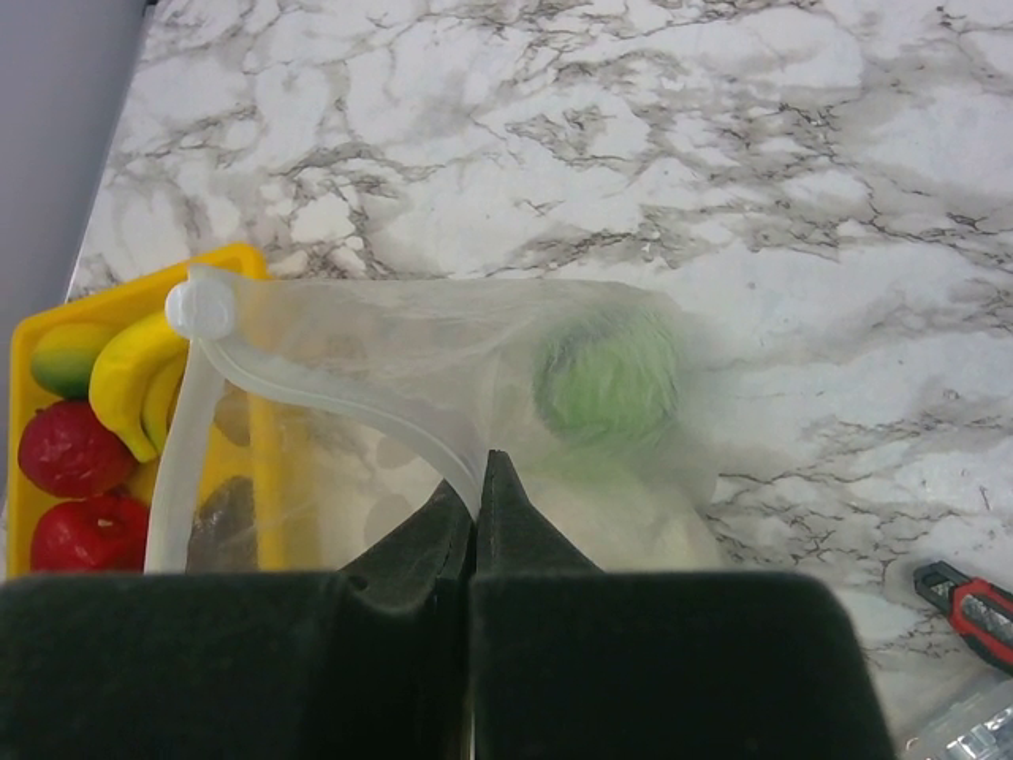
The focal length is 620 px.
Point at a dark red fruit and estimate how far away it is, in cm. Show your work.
Location: (68, 455)
Endpoints: (36, 417), (104, 492)
Size in pixels = sqrt((104 - 36)**2 + (492 - 417)**2) = 101 px
Actual size ~ 7.3 cm
Distance = focal length * actual size / size in pixels = 620 * 7.3 / 101 = 44.8 cm
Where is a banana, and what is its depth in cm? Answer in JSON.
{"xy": [132, 357], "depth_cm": 43.0}
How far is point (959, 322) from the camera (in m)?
0.316
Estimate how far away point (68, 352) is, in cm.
45.8
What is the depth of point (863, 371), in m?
0.329
